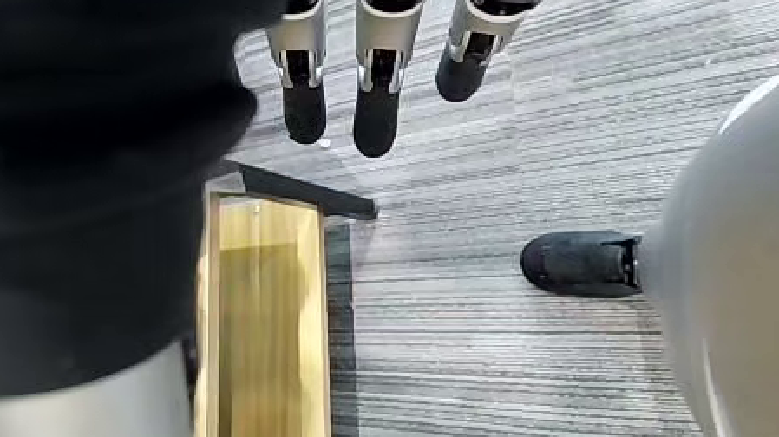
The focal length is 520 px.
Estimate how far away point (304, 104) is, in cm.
15.1
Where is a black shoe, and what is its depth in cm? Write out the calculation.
Pixel: (592, 262)
Edge pixels: (580, 231), (580, 295)
Size in the image = 295 - 231 = 64 px
Actual size ≈ 6.3 cm
Depth = focal length · actual size / size in the image = 520 · 6.3 / 64 = 51.2 cm
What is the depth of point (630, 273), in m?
0.48
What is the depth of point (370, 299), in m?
0.65
